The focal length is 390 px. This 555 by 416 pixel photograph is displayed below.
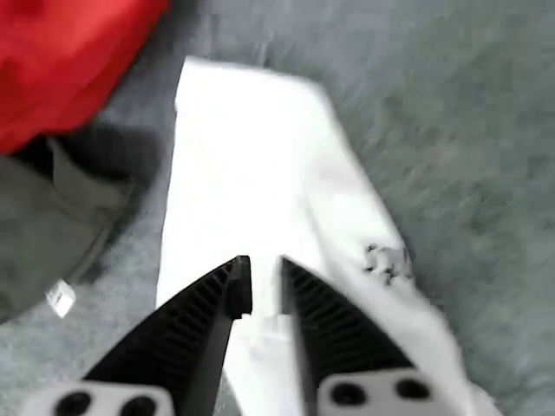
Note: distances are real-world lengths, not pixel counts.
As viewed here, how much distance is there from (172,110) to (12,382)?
0.177 meters

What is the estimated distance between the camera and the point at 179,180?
0.576ft

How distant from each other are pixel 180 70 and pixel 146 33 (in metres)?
0.018

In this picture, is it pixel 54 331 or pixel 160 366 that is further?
pixel 54 331

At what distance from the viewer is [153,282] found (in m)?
0.193

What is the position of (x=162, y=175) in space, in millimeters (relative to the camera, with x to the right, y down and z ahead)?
(-46, -12, 174)

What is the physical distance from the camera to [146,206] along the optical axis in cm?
17.9

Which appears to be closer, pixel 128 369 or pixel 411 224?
pixel 128 369

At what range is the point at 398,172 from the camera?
0.170 metres

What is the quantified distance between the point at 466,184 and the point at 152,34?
5.65 inches

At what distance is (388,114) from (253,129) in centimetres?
5.6

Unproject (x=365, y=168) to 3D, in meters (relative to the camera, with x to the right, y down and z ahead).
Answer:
(0.043, -0.015, 0.170)

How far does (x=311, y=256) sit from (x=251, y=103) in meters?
0.070

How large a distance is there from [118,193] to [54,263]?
0.051 metres

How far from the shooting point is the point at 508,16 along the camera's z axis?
0.498 ft

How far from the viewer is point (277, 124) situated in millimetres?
166

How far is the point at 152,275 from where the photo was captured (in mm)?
192

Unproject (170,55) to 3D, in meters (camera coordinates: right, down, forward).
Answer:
(-0.038, -0.058, 0.156)

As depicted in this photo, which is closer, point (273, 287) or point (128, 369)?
point (128, 369)

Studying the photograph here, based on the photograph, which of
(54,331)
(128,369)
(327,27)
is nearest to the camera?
(128,369)

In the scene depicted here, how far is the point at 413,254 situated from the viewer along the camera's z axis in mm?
183

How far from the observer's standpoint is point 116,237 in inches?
7.28

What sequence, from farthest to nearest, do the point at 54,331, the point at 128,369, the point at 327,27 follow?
1. the point at 54,331
2. the point at 327,27
3. the point at 128,369
